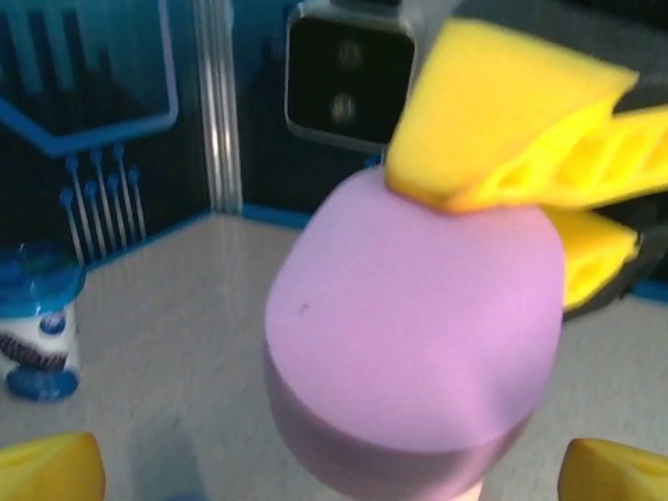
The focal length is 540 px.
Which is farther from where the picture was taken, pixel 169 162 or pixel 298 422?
pixel 169 162

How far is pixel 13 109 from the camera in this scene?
584 millimetres

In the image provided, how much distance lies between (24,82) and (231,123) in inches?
12.69

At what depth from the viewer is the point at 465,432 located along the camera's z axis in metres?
0.063

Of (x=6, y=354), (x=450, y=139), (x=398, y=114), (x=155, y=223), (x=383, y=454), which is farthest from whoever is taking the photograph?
(x=155, y=223)

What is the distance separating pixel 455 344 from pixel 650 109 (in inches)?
2.22

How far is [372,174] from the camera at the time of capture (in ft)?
0.305

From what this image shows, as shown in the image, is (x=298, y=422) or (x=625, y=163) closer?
(x=298, y=422)

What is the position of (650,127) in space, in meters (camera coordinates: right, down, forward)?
(0.055, -0.021, 0.095)

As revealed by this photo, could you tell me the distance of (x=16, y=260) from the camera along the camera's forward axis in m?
0.441

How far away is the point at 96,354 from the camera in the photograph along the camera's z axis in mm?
499

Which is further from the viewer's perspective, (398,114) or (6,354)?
(6,354)

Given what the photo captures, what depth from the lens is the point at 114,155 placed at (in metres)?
0.714

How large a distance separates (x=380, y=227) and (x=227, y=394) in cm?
39.8

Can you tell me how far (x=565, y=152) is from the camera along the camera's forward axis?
8.7cm

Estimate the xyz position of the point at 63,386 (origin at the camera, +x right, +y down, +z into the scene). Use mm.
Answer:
(-223, 112, 435)

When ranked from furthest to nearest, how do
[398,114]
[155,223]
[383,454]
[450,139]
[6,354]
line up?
[155,223]
[6,354]
[398,114]
[450,139]
[383,454]

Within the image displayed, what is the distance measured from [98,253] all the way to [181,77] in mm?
285

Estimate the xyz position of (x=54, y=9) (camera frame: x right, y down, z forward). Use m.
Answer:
(-0.314, -0.272, 0.607)

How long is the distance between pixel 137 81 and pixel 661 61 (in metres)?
0.736

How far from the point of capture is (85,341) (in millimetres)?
519

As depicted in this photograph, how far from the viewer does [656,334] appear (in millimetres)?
532
